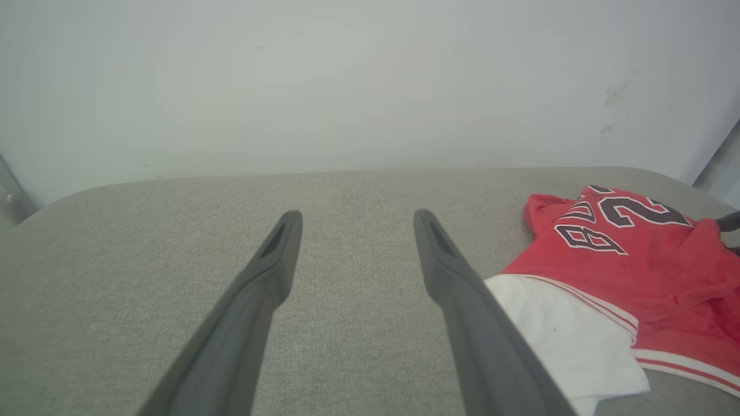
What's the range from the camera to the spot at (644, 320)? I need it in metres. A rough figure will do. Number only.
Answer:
0.23
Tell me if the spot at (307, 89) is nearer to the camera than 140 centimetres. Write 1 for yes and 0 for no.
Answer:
1
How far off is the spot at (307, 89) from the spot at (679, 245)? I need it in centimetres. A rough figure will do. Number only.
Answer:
57
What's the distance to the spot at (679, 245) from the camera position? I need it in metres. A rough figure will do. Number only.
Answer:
0.26
